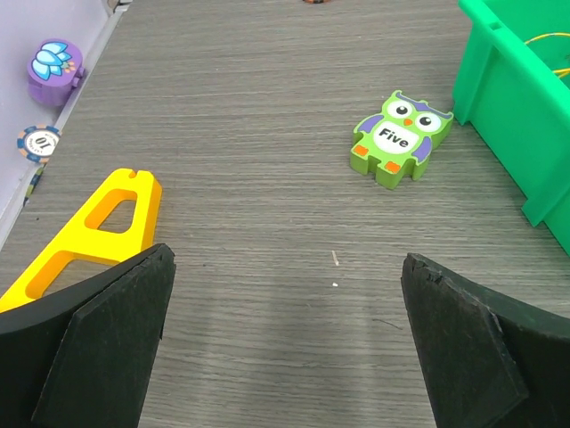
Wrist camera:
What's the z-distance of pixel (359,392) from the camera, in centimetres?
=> 20.2
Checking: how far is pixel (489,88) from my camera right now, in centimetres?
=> 24.0
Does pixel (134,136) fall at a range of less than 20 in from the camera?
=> Yes
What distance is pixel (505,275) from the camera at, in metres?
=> 0.221
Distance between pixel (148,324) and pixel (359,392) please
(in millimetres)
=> 128
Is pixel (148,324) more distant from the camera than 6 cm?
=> Yes
